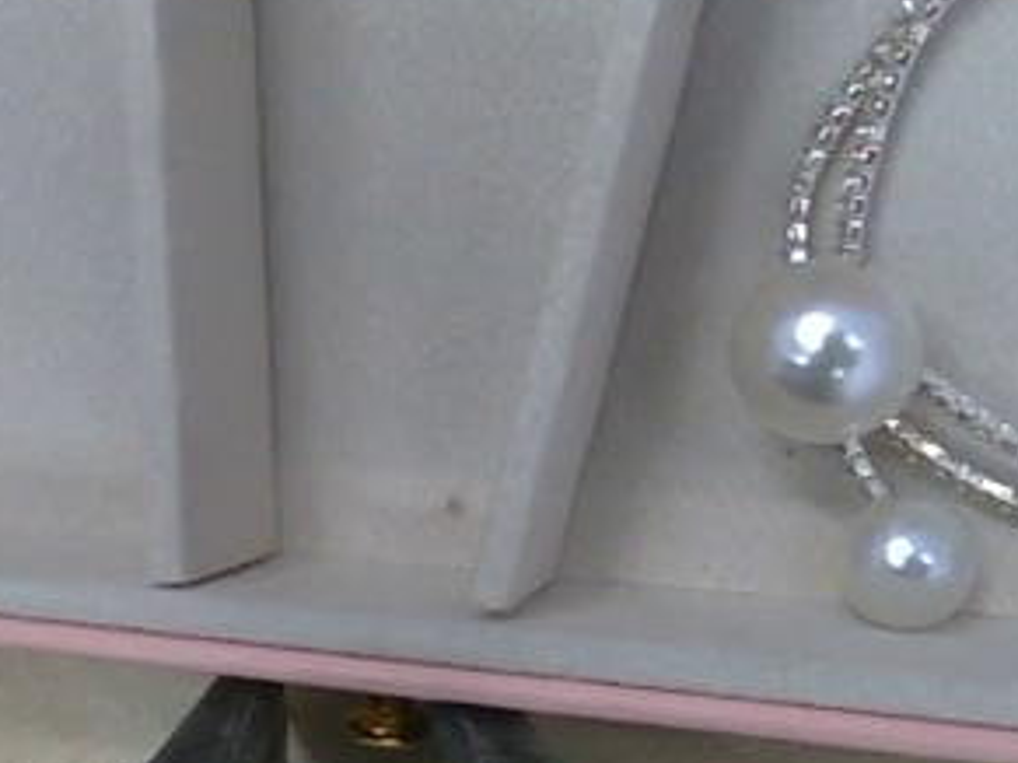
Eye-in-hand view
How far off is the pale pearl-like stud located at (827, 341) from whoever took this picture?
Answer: Close to 13 centimeters.
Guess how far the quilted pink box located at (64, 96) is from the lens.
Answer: Its depth is about 16 centimeters.
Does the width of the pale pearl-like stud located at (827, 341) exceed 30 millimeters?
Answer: no
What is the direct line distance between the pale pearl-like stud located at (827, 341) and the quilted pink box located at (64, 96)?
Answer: 8 centimeters or so.
